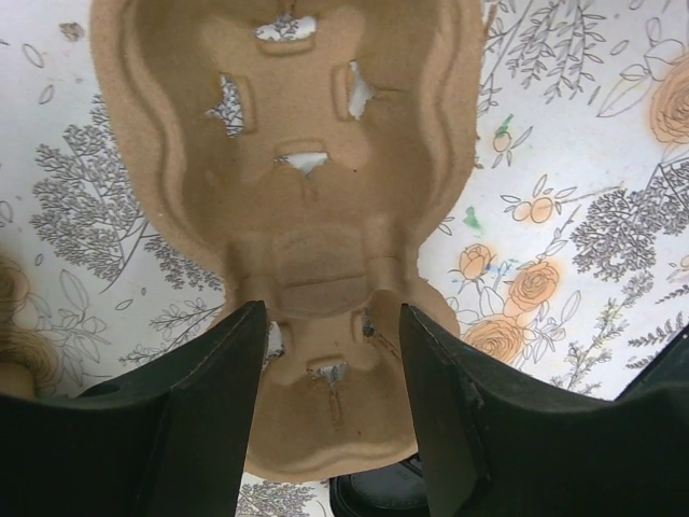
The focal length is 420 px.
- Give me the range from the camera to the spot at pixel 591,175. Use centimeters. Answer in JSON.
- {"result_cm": 19}
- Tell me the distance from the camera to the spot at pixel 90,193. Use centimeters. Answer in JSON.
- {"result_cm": 16}
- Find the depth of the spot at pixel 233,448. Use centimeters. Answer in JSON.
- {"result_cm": 10}
